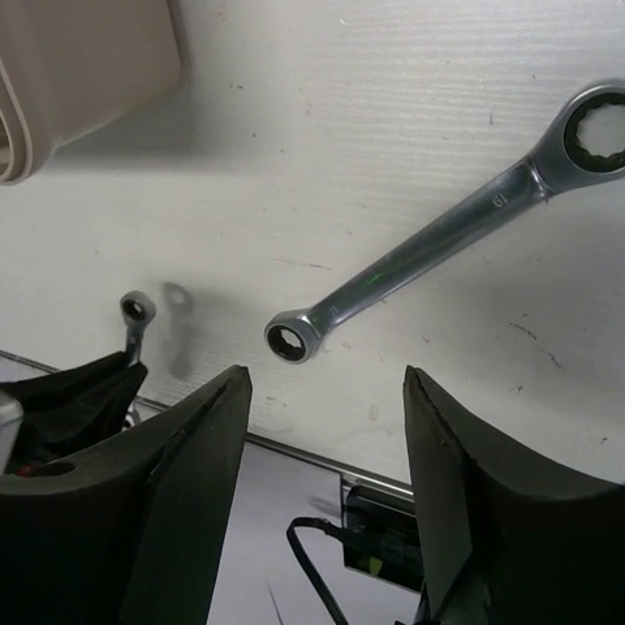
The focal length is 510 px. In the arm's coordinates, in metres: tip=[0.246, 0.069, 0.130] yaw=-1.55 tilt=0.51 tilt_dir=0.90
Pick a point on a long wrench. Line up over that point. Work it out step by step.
Long wrench: pixel (452, 235)
Where the gripper would land: (434, 232)
Offset right in the image: about 0.008 m
Offset up in the image: about 0.000 m
Image right, in the arm's axes = (cos(yaw), sin(yaw)) = (cos(-1.55), sin(-1.55)) = (0.021, -1.000)
Image up, in the arm's axes = (-sin(yaw), cos(yaw)) = (1.000, 0.021)
Move = offset right * image right + offset up * image up = 0.008 * (0.021, -1.000) + 0.000 * (1.000, 0.021) = (0.000, -0.008) m
New position = tip + move = (0.246, 0.069) + (0.000, -0.008) = (0.246, 0.061) m
Distance to move = sqrt(0.000^2 + (-0.008)^2) = 0.008 m
Lined up before the move (within 0.02 m)? 0.008 < 0.02, so yes
